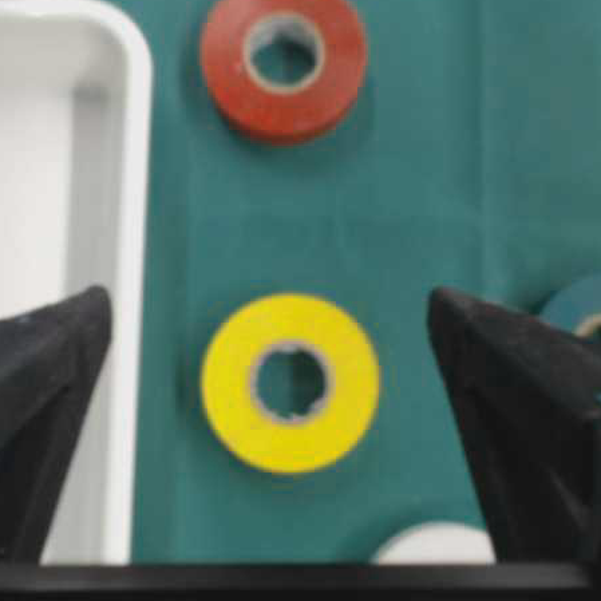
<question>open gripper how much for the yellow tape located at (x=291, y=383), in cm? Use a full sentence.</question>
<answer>Edge to edge, the yellow tape located at (x=291, y=383) spans 7.6 cm.</answer>
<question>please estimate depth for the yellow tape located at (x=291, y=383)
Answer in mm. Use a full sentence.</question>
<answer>In this image, the depth of the yellow tape located at (x=291, y=383) is roughly 383 mm.</answer>
